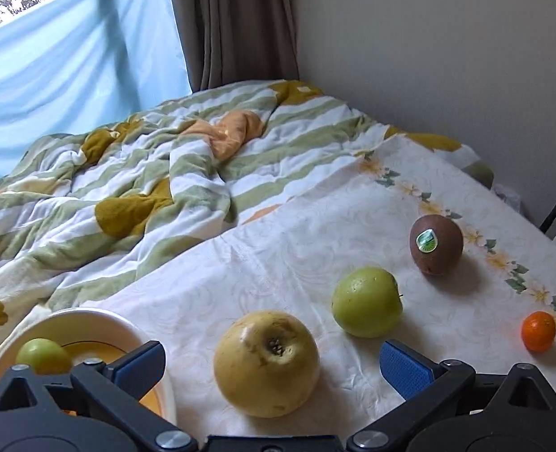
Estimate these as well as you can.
The bowl at (110, 326) sits 0.229m from the camera.
Along the optical axis, the kiwi at (435, 244) lies beyond the green fruit at (43, 355) by 0.076m.
With the green apple at (367, 302) set to zero depth, the plain wall at (451, 44) sits at 0.472m.
The range from the camera to the yellow apple at (266, 363) is 0.176m.
The direct distance between the bowl at (110, 326) and pixel (213, 163) works out to 0.569m.
The photo places the blue sheet at (47, 66) at a depth of 0.958m.
The photo places the striped quilt at (115, 187) at a depth of 0.753m.
The depth of pixel (165, 115) is 0.997m.
